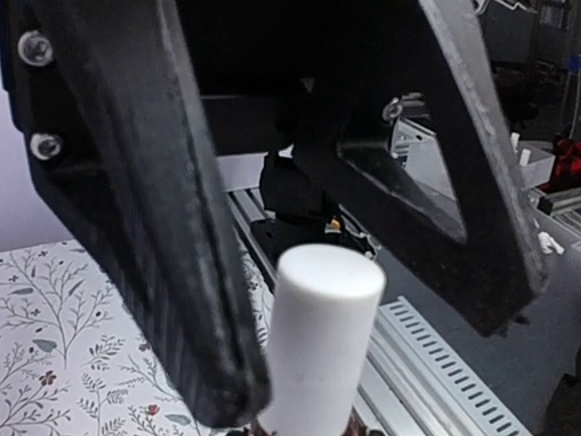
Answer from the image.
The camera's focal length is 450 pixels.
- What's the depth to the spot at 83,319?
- 45.9 cm from the camera.
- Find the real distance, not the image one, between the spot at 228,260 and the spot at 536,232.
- ~4.9 cm
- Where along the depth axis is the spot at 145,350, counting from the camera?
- Close to 42.7 cm.
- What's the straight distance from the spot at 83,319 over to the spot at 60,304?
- Just about 4.5 cm.
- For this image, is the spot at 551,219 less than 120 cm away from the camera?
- Yes.
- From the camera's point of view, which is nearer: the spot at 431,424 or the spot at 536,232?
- the spot at 536,232
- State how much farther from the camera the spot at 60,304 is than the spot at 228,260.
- It's 43.3 cm deeper.
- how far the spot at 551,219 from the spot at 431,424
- Looks like 49.7 cm.
